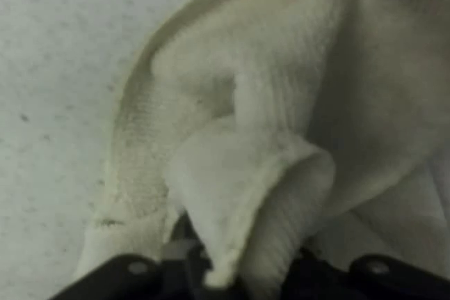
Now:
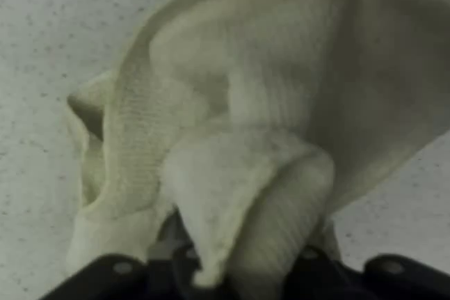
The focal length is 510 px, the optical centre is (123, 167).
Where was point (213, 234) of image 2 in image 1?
moved
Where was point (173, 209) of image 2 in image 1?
moved
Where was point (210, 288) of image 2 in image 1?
on the gripper
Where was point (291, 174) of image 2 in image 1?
moved
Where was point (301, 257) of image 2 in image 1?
on the gripper
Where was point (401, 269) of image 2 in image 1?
on the gripper
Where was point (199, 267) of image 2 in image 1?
on the gripper
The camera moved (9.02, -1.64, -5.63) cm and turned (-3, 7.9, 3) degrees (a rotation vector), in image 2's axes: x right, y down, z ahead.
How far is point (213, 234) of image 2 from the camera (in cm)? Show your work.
Match in image 1: it moved, so can't triangulate
Estimated depth ≈ 12.5 cm
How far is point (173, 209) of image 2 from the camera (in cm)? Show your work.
Match in image 1: it moved, so can't triangulate
Estimated depth ≈ 17.5 cm
